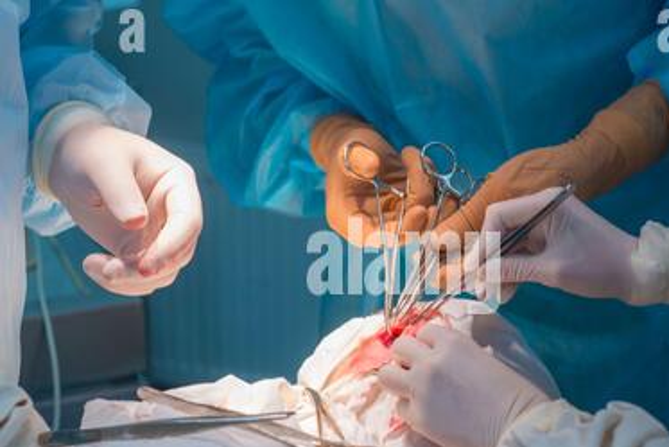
measured depth of the metal surgical instrument at [153, 429] (centimeters): 96.9
which farther the surgical scissors at [284, 431] or the tan latex glove at [582, 157]: tan latex glove
the white latex glove at [126, 205] width estimate (centimeters): 8.9
